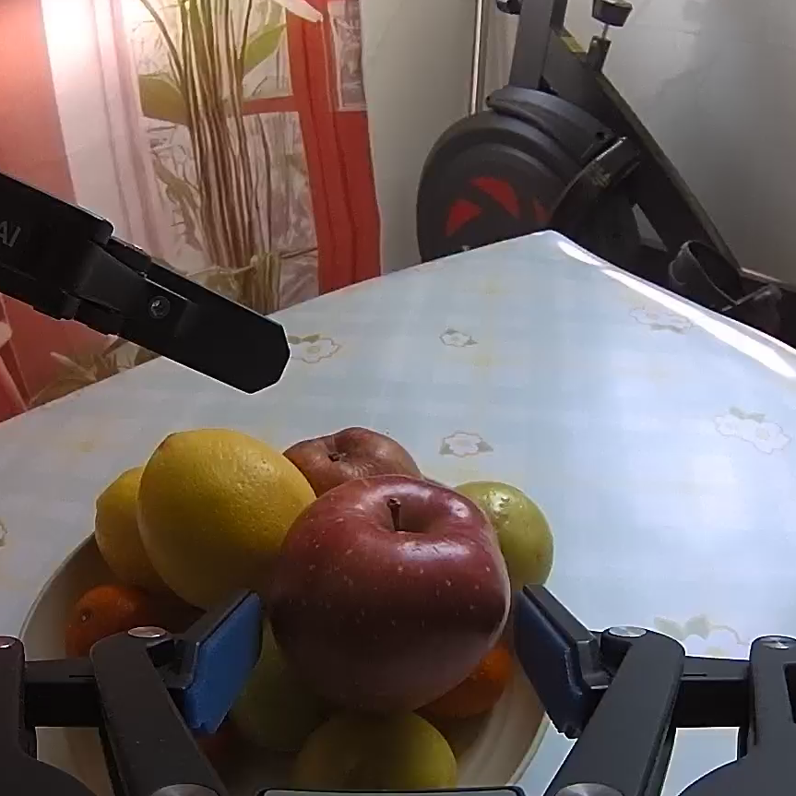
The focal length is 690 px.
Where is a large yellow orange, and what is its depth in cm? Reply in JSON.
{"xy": [220, 511], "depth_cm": 20.1}
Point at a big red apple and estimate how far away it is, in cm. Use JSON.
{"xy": [390, 594], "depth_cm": 13.1}
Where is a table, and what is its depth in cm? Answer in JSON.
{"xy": [742, 494], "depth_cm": 30.6}
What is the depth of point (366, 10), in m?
1.035
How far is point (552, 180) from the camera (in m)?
0.923
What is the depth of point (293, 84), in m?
0.734
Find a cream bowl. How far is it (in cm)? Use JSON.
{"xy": [516, 724], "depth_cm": 20.1}
